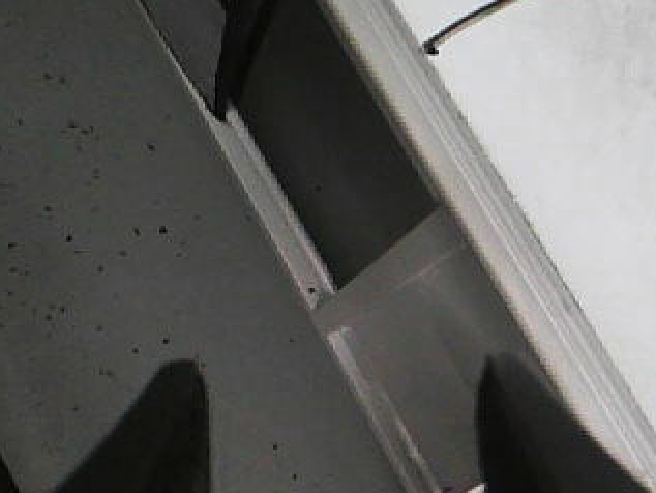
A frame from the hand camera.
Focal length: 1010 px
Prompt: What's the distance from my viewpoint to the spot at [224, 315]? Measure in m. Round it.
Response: About 1.12 m.

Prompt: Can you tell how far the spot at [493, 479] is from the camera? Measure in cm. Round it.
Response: The camera is 11 cm from the spot at [493, 479].

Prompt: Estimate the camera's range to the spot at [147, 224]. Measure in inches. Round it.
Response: Around 44 in.

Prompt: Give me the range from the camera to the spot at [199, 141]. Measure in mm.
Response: I'd estimate 1150 mm.

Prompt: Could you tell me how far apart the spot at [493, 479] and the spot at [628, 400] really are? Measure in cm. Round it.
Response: My estimate is 21 cm.

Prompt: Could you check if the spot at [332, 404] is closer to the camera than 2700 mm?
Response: Yes

